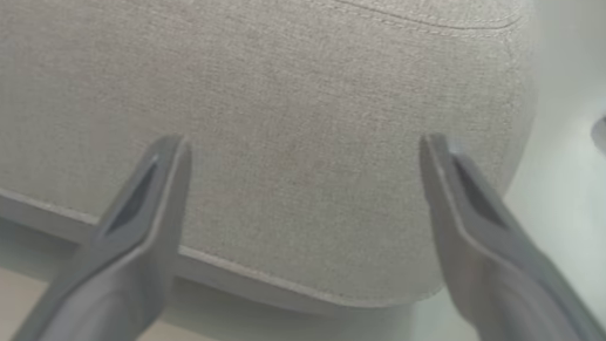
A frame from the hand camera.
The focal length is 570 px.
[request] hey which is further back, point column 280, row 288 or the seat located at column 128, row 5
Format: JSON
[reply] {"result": "point column 280, row 288"}
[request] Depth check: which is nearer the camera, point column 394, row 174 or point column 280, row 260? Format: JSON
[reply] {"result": "point column 394, row 174"}
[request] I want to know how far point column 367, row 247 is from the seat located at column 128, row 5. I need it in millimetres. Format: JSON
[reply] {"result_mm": 215}
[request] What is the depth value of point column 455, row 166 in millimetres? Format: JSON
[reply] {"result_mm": 95}
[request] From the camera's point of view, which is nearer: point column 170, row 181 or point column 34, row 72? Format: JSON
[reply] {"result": "point column 170, row 181"}
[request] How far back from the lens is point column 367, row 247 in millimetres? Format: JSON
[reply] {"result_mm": 390}
